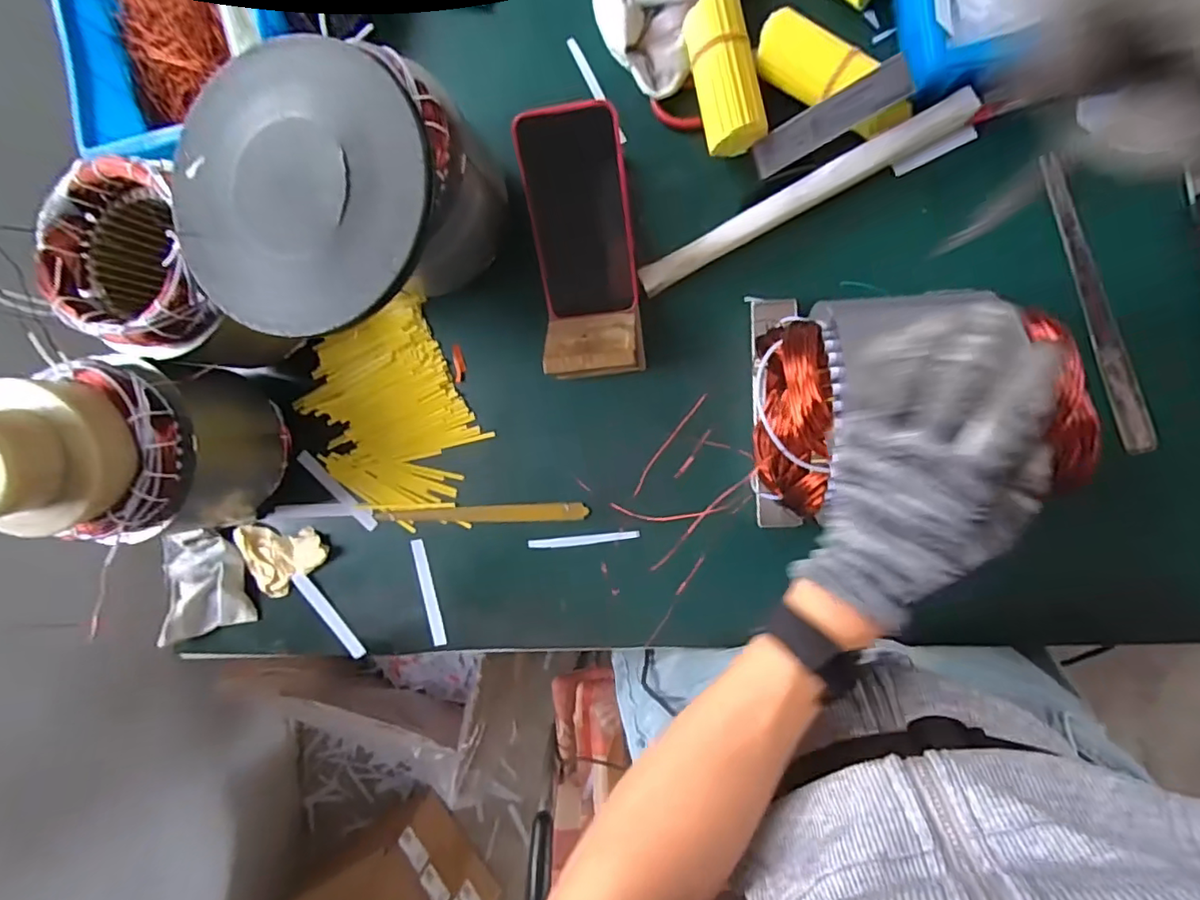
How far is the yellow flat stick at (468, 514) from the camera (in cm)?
57.8
